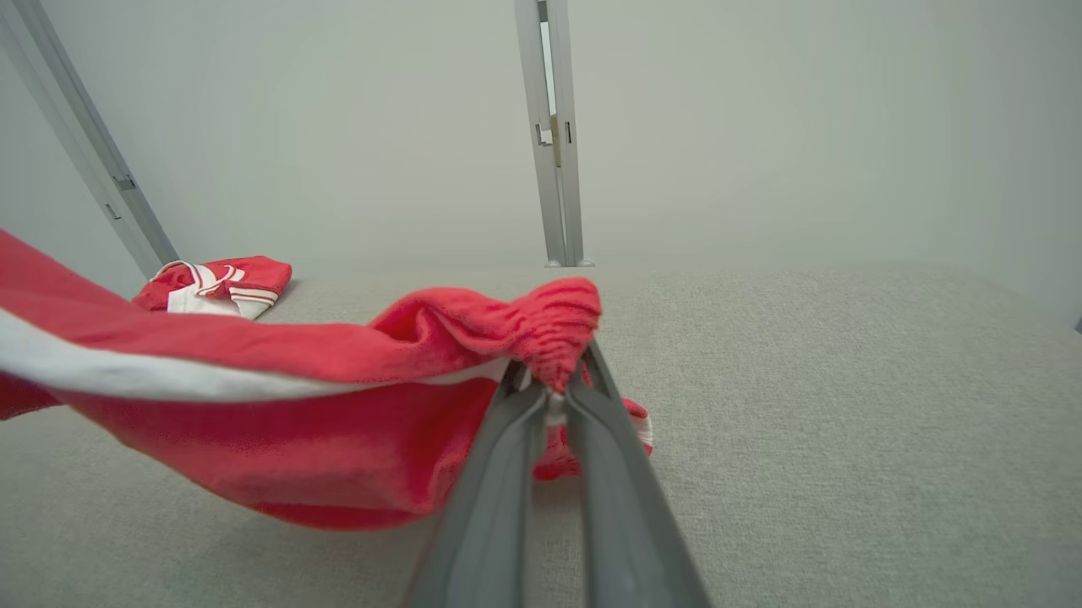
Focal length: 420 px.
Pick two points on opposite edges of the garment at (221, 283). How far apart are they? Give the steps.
True size ≈ 17.4 cm
Endpoints: (152, 278), (283, 289)
Size in the image = sqrt((283 - 152)^2 + (289 - 278)^2) = 131 px
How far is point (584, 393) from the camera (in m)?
0.08
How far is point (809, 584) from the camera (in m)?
0.21
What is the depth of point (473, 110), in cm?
74.0
